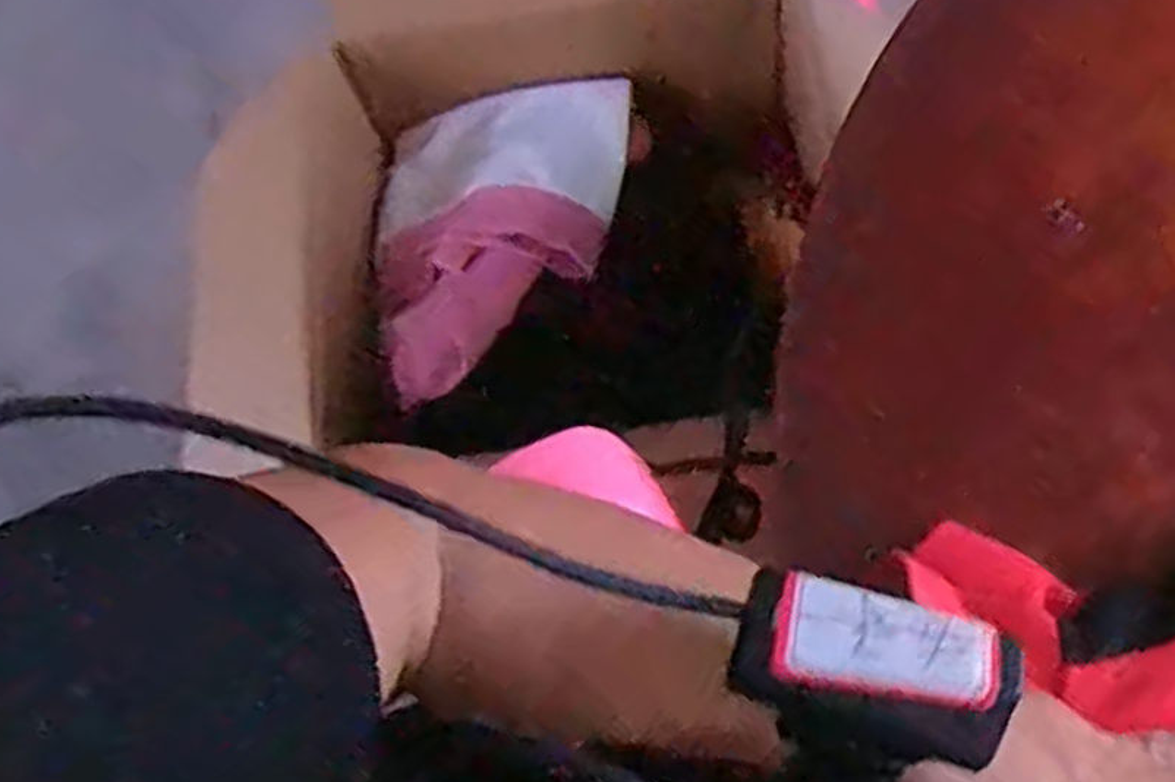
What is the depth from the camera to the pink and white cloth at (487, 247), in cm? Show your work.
Opposite edges: (626, 80), (403, 410)
Real size parallel to the image plane ~ 27.6 cm
Apparent size = sqrt((626 - 403)**2 + (410 - 80)**2) = 398 px
Focal length ~ 1130 px
Distance = focal length * real size / apparent size = 1130 * 27.6 / 398 = 78.4 cm
